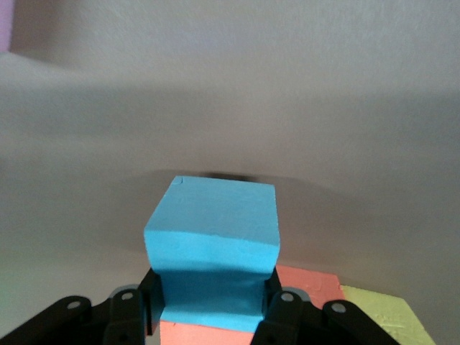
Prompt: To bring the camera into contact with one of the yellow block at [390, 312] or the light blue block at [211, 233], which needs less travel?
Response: the light blue block

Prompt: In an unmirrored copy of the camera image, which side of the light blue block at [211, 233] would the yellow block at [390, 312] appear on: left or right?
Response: right

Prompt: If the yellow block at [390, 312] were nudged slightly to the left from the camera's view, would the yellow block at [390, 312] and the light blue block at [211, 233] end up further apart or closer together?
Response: closer together

